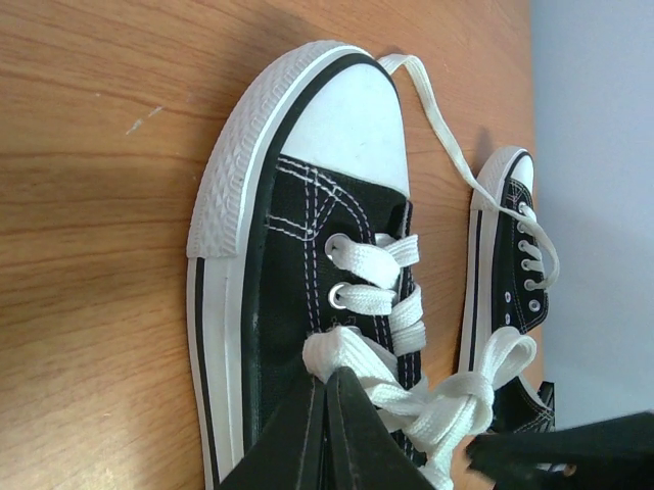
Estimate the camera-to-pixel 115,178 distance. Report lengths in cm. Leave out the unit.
11.1
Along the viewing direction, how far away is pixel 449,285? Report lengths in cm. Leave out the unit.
31.2
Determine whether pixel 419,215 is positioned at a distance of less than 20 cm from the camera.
no
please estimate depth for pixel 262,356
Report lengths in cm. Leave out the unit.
11.8
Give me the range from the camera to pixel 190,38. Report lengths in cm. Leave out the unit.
13.1
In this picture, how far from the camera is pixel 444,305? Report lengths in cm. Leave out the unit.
30.4
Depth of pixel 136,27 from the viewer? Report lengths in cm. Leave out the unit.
11.6
